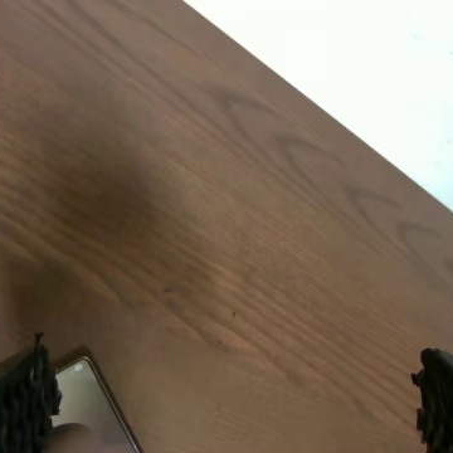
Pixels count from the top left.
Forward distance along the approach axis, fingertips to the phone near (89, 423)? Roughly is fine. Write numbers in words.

ten centimetres

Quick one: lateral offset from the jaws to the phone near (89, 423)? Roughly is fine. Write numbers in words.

left by ten centimetres

